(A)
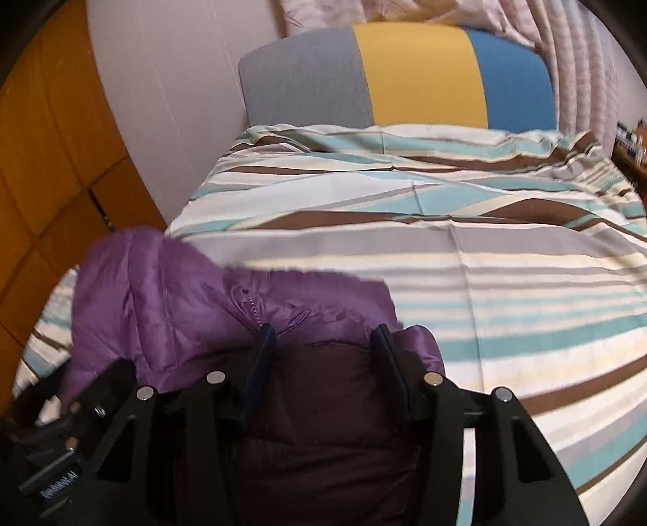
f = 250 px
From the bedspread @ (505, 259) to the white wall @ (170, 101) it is 140.3 cm.
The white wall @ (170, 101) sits 83.9 cm from the camera.
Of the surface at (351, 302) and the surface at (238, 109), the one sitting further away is the surface at (238, 109).
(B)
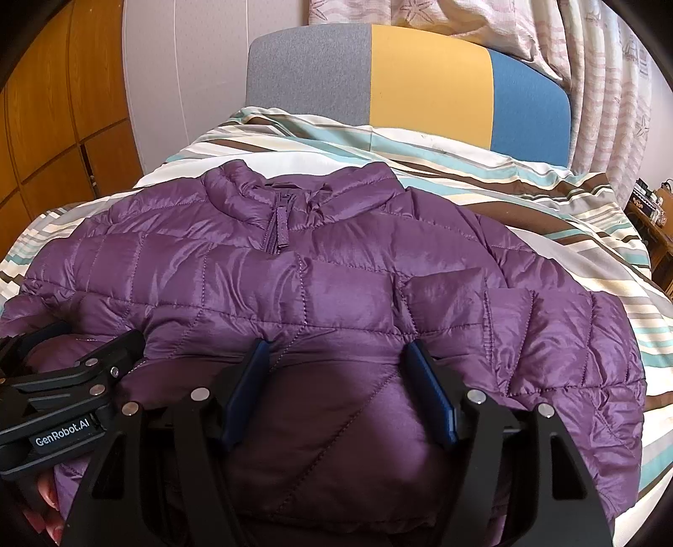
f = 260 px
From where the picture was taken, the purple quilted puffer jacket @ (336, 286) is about 12.2 cm away.
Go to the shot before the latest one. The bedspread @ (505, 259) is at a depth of 19.8 cm.
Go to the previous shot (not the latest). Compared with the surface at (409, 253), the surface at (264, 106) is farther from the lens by 40.3 cm.
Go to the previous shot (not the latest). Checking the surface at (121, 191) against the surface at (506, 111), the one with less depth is the surface at (506, 111).
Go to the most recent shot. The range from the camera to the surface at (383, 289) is 12.6 cm.
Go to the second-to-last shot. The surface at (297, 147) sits 59.7 cm from the camera.
